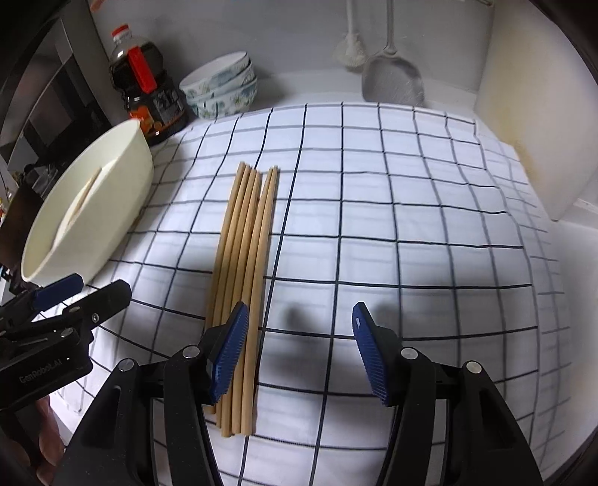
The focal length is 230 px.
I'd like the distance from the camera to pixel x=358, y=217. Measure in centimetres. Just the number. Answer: 18.8
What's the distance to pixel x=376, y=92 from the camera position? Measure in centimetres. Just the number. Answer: 24.2
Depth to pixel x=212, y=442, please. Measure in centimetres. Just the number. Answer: 11.2
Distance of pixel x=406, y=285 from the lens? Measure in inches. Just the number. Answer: 6.1
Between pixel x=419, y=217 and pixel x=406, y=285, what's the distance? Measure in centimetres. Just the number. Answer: 6.6
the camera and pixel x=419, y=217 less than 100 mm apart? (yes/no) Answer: no
